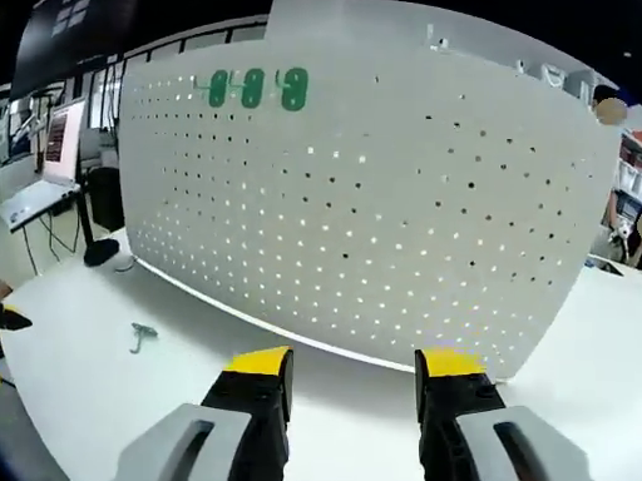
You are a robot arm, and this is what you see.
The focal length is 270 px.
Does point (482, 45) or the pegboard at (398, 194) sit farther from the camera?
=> point (482, 45)
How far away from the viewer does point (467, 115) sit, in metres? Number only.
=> 0.185
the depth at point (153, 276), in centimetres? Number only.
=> 42.8
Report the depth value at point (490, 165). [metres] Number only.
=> 0.194
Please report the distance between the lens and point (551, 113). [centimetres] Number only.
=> 15.0
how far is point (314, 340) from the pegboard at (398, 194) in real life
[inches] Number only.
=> 8.9
